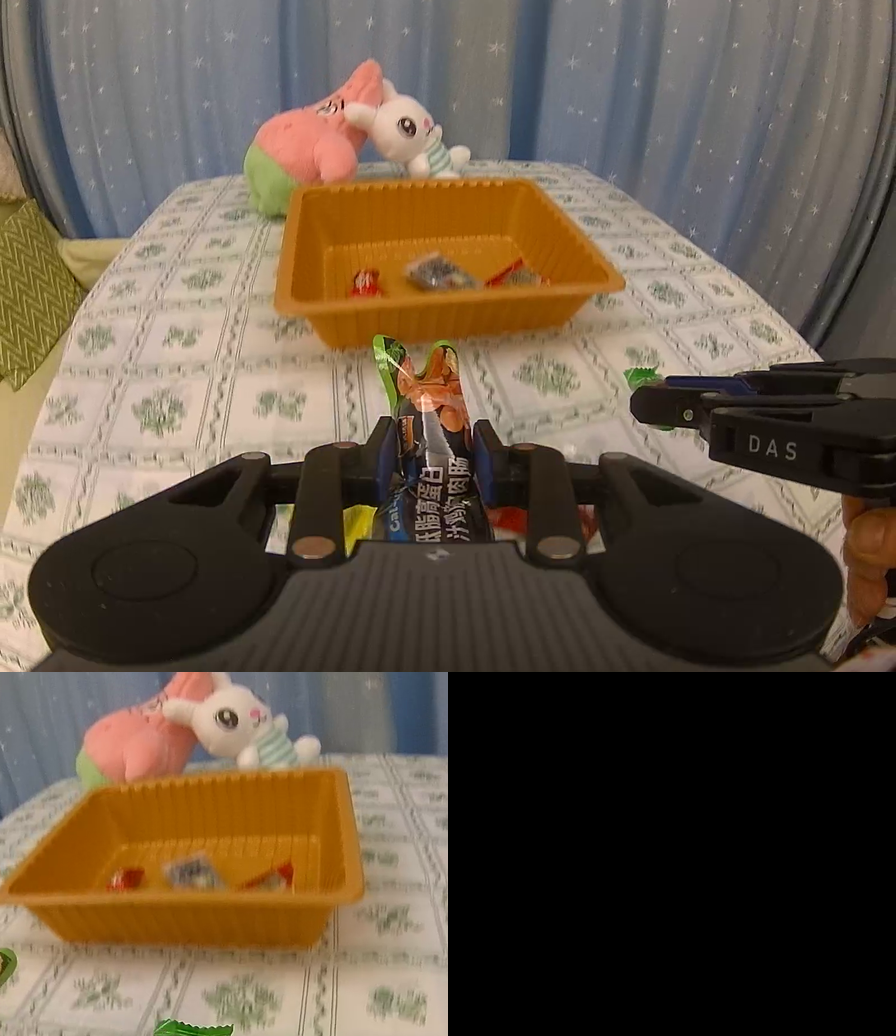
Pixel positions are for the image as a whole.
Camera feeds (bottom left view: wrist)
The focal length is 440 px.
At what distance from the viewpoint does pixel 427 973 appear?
0.271m

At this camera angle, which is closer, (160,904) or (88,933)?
(160,904)

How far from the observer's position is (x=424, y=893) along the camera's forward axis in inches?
13.75

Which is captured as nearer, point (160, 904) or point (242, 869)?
point (160, 904)

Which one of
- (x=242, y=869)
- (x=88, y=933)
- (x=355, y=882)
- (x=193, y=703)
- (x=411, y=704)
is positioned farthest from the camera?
(x=411, y=704)

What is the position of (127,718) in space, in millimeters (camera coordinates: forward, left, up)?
(564, 122, 183)

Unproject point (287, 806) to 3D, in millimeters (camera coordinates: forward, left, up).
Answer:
(441, -63, 48)

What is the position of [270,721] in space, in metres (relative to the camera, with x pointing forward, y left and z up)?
(0.570, -0.061, 0.176)

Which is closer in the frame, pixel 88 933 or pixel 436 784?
pixel 88 933

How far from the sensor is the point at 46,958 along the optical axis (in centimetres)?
34.2

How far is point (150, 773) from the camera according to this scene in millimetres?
499

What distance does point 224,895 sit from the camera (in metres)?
0.274

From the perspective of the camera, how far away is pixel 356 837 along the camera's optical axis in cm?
31.3

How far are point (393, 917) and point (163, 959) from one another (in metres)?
0.179

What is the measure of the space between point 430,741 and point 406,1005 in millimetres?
644

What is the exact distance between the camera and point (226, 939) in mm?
315

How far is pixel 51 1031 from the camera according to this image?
0.883 feet

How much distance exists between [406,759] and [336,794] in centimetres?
37.5

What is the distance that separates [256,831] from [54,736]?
33.28 inches

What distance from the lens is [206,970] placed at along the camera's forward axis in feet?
0.999

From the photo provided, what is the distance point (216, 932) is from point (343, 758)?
1.607ft

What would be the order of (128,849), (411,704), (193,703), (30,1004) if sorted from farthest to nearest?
1. (411,704)
2. (193,703)
3. (128,849)
4. (30,1004)

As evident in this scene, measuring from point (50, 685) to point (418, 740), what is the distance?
2.754 ft
